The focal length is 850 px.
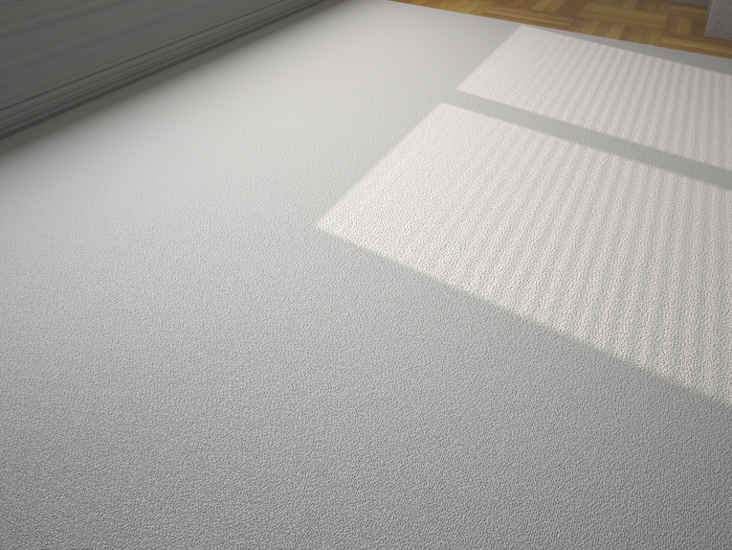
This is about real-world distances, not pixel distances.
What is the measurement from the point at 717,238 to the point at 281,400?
1451 mm

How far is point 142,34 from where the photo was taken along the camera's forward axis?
316 cm

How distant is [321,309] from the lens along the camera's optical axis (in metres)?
1.96

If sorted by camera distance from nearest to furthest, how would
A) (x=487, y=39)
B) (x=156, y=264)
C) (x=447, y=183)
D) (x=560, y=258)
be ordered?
1. (x=156, y=264)
2. (x=560, y=258)
3. (x=447, y=183)
4. (x=487, y=39)

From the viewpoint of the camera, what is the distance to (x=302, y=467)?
153 cm

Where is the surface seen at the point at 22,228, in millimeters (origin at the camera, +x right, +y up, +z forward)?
(-873, 120, 2176)

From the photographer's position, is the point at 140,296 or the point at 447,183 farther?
the point at 447,183

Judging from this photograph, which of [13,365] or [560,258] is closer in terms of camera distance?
[13,365]

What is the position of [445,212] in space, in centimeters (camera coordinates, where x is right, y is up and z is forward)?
(23, 18, 245)

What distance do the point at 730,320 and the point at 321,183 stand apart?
120 centimetres

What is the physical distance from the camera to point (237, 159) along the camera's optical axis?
2.66 metres

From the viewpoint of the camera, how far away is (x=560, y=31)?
4.49m

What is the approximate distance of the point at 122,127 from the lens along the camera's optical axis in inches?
110

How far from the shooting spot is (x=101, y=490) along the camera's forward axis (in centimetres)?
145

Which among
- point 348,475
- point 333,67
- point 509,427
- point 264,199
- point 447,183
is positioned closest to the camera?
point 348,475

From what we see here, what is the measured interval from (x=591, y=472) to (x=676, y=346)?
52cm

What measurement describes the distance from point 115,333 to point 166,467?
1.38ft

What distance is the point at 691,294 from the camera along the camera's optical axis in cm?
215

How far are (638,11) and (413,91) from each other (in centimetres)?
245

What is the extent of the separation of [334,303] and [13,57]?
139 centimetres

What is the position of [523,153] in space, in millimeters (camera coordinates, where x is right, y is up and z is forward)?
(547, 418, 2890)

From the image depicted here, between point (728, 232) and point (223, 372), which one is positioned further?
point (728, 232)

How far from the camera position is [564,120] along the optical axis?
10.6ft
